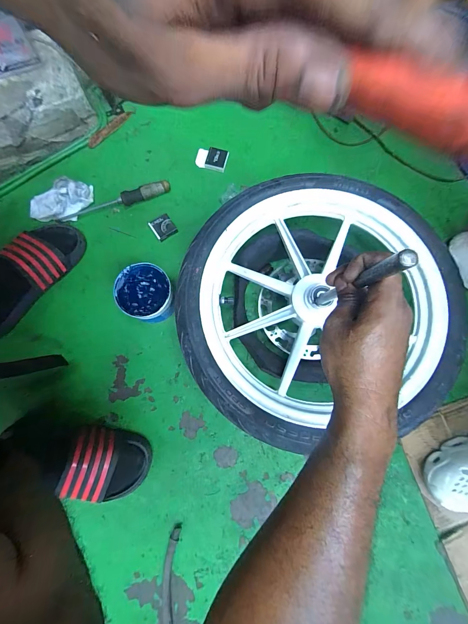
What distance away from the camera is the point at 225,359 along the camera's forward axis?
1.411 feet

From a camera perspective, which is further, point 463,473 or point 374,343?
point 463,473

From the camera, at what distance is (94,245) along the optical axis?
0.602 metres

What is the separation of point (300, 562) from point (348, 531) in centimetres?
3.7

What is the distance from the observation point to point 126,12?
81mm

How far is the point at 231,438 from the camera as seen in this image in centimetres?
54.9

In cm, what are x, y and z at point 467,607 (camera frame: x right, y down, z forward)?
(41.6, 52.5, 51.0)

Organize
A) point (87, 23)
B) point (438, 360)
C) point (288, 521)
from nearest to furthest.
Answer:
1. point (87, 23)
2. point (288, 521)
3. point (438, 360)

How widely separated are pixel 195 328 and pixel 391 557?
1.823 feet

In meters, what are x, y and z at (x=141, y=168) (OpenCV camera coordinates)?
(-0.217, -0.339, 0.639)

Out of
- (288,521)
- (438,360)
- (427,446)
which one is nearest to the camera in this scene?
(288,521)

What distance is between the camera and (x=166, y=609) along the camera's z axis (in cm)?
49.3

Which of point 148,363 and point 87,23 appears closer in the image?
point 87,23

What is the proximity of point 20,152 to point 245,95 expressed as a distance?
75.4 cm

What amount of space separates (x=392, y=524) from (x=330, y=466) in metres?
0.488

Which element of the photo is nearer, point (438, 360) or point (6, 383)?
point (438, 360)

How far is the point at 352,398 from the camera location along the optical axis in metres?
0.217

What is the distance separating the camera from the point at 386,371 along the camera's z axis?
21.6 cm

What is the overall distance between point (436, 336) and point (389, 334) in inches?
11.00

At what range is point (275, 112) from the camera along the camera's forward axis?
0.639 metres

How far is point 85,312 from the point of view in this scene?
58.2 cm

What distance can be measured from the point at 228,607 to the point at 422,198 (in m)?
0.771

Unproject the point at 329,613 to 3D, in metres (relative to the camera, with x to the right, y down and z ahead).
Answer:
(0.059, 0.186, 0.177)
